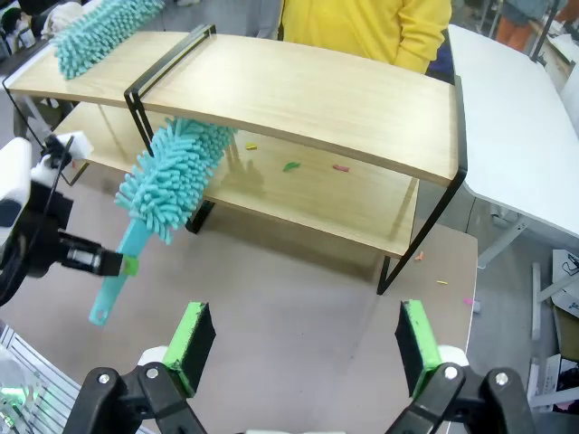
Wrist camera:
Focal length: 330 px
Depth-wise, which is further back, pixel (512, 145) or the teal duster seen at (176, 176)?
Pixel (512, 145).
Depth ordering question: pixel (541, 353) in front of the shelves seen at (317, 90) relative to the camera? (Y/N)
N.
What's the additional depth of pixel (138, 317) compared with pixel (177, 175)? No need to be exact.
170 millimeters.
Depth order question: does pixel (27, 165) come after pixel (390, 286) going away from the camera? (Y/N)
N.
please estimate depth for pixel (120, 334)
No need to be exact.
553 millimeters.
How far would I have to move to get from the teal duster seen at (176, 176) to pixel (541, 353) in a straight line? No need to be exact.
1709 millimeters.
